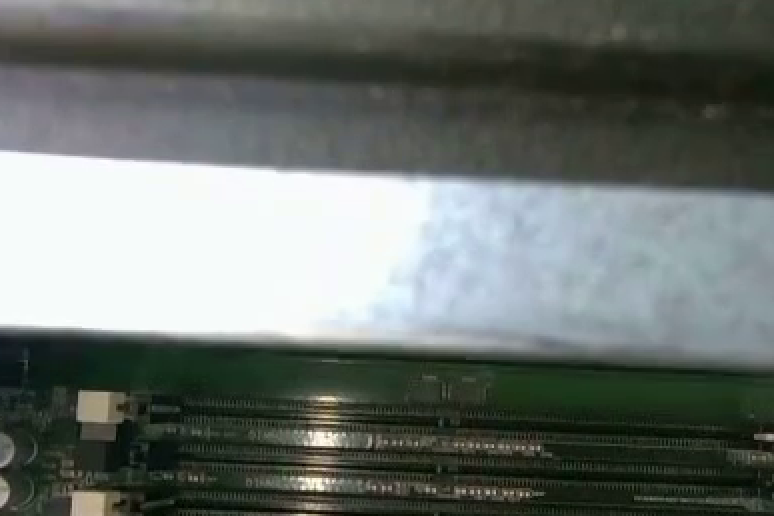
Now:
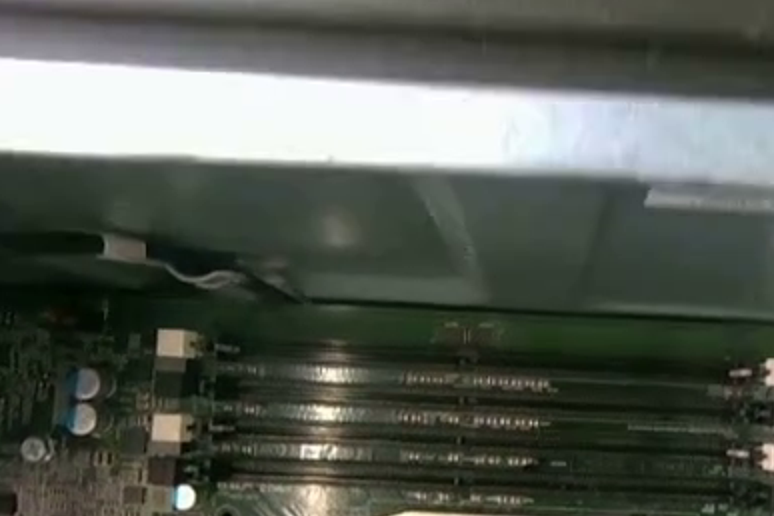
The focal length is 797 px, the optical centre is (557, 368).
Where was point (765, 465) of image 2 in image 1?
out of view
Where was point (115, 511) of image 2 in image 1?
out of view
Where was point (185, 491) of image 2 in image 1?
out of view
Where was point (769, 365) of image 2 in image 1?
out of view
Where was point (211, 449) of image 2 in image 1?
out of view
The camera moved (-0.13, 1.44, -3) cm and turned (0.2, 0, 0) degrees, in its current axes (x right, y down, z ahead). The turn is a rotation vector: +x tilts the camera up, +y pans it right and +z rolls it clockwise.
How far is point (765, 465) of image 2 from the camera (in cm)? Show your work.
Match in image 1: out of view, so can't triangulate
Depth ≈ 19.3 cm
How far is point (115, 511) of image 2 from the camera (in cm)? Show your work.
Match in image 1: out of view, so can't triangulate
Depth ≈ 20.3 cm
